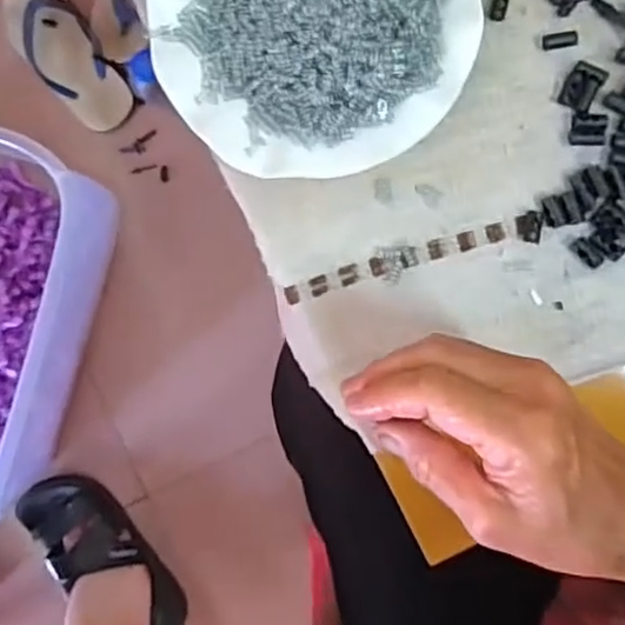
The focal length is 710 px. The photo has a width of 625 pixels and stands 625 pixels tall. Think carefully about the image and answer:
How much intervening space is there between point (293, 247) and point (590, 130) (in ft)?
0.59

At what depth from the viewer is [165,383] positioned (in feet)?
3.16

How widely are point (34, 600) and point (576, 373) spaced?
83.3 cm

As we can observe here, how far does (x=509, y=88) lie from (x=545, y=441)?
8.21 inches

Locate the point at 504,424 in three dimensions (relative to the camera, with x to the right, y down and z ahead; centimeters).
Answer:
(7.4, 4.0, 29.5)

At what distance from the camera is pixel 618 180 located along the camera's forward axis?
15.64 inches

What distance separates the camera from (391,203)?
1.353ft

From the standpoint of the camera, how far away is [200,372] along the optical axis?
0.97m

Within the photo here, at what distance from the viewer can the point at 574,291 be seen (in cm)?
41.4

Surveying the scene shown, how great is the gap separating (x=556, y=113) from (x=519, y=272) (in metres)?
0.09

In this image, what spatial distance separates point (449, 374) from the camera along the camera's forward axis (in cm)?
31.3

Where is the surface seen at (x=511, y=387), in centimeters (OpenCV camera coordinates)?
(8.1, 2.7, 30.7)

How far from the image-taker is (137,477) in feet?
3.12

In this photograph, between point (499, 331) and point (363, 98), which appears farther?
point (499, 331)

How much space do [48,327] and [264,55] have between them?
431 millimetres

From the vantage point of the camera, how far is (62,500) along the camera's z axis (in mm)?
945

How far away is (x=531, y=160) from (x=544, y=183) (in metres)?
0.01

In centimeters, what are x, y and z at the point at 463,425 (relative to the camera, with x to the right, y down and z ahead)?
(6.0, 4.2, 30.3)

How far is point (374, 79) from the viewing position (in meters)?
0.37
